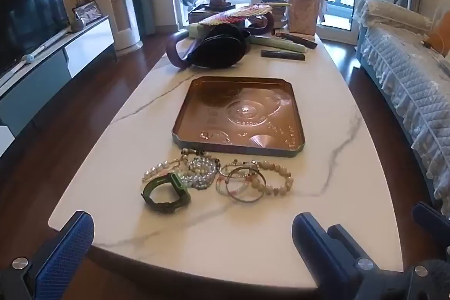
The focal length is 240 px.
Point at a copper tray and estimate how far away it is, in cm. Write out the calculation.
Position in the image: (234, 115)
Opposite edges: (179, 111), (300, 119)
Size in the image = √((300 − 179)² + (119 − 111)²) = 121 px
Physical size ≈ 26.7 cm
Distance from the camera = focal length × physical size ÷ size in the image = 240 × 26.7 ÷ 121 = 53.0 cm
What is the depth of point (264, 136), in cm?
44.3
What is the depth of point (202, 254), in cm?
29.6
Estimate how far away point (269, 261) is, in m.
0.276
